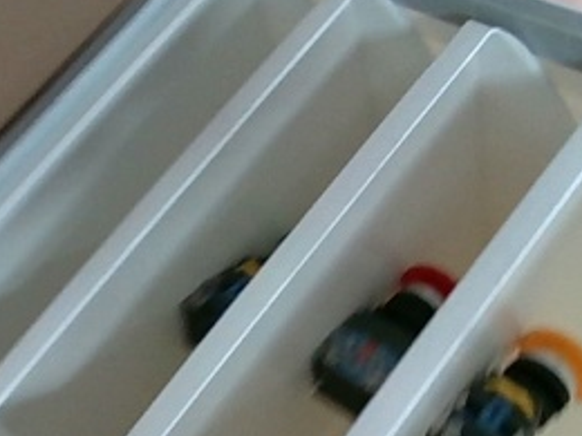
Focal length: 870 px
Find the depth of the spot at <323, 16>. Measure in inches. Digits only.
14.6
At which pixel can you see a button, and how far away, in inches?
<524, 394>, 13.5 inches
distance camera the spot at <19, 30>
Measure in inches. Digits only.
14.6
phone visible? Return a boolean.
false
